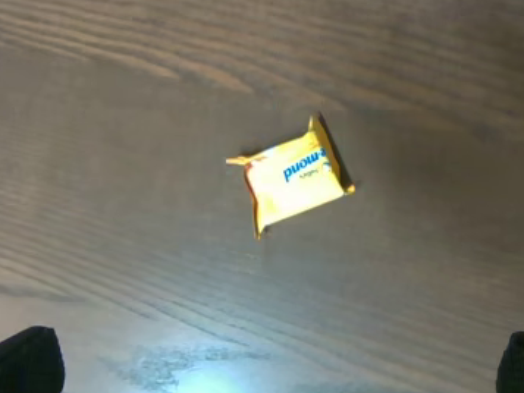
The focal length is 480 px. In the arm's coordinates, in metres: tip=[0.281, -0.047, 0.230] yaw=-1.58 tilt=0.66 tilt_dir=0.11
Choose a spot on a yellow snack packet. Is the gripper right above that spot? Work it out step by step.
Yellow snack packet: at (291, 172)
Where the gripper would land: (307, 303)
Offset right in the picture ≈ -0.010 m
Offset up in the picture ≈ 0.087 m
Picture right, in the arm's axes = (cos(yaw), sin(yaw)) = (cos(-1.58), sin(-1.58)) = (-0.009, -1.000)
Picture up, in the arm's axes = (-sin(yaw), cos(yaw)) = (1.000, -0.009)
Move = offset right × picture right + offset up × picture up = -0.010 × (-0.009, -1.000) + 0.087 × (1.000, -0.009) = (0.087, 0.009) m
Target = tip + move = (0.281, -0.047) + (0.087, 0.009) = (0.368, -0.038) m
Distance to move = √(0.087² + 0.009²) = 0.087 m
Lined up (within 0.02 m)? 0.087 ≥ 0.02, so no
